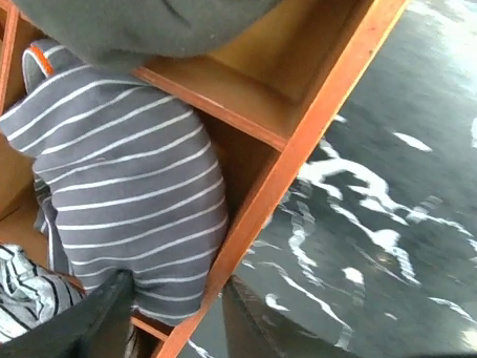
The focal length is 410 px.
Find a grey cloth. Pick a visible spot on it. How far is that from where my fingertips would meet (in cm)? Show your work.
Where the fingertips would meet: at (175, 278), depth ≈ 14.9 cm
Grey cloth: at (127, 164), depth ≈ 12.0 cm
Forward = object depth - fingertip depth = 12.0 - 14.9 = -2.9 cm
Right of the fingertips ≈ -1.4 cm
Down from the fingertips ≈ -3.7 cm
Distance = sqrt(forward^2 + right^2 + down^2) = sqrt((-2.9)^2 + (-1.4)^2 + (-3.7)^2) = 4.9 cm
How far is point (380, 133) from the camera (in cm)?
14.4
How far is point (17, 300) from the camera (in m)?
0.158
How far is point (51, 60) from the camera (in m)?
0.114
